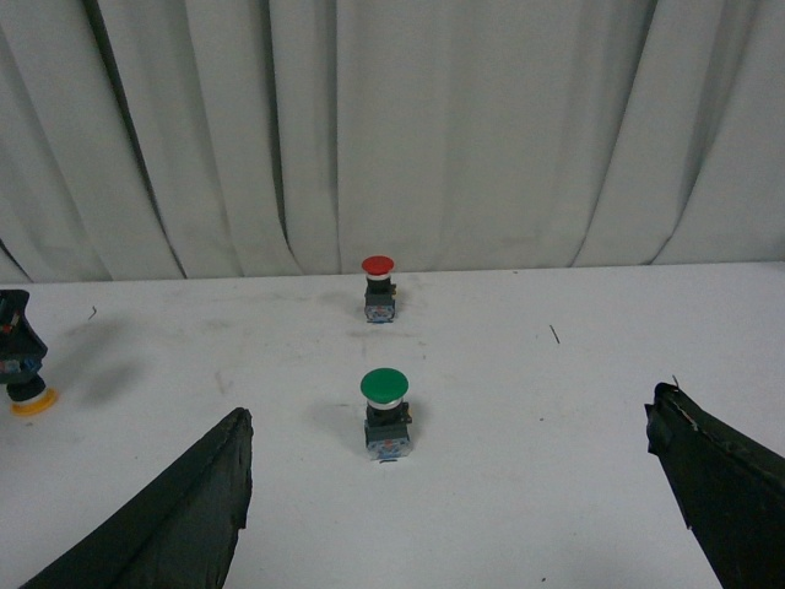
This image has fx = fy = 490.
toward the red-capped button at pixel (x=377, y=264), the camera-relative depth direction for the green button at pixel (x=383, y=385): farther
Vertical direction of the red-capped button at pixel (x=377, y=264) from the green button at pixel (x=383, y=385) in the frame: up
